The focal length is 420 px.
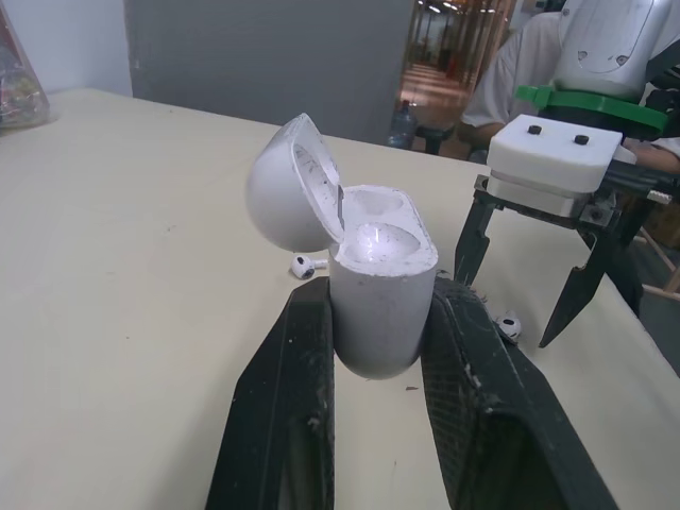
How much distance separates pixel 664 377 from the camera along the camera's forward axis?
261mm

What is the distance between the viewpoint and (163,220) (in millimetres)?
345

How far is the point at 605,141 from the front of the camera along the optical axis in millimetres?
174

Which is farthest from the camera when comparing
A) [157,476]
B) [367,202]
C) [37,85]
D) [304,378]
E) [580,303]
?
[37,85]

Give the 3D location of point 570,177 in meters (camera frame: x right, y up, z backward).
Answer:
(0.091, 0.030, -0.165)

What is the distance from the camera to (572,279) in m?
0.229

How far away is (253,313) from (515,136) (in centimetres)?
17.3

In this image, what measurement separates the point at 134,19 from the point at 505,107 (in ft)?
2.764

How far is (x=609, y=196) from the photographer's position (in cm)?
20.8

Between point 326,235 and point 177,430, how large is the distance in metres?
0.148

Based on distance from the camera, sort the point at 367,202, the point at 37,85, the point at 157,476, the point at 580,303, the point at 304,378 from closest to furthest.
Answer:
the point at 304,378, the point at 367,202, the point at 157,476, the point at 580,303, the point at 37,85

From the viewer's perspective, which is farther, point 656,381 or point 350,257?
point 656,381

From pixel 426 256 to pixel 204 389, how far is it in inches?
6.46

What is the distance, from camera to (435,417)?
0.076 m

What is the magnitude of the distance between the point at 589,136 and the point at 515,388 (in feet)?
0.520

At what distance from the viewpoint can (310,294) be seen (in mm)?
81

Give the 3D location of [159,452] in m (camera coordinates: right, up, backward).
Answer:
(-0.074, -0.081, -0.171)

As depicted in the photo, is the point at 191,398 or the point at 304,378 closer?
the point at 304,378

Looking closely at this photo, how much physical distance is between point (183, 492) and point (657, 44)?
0.291 metres

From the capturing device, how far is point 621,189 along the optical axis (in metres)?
0.196

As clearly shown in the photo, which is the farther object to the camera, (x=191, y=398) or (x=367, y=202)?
(x=191, y=398)

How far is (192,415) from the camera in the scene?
0.189 metres

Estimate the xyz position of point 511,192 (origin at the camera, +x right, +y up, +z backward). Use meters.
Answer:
(0.079, 0.028, -0.192)
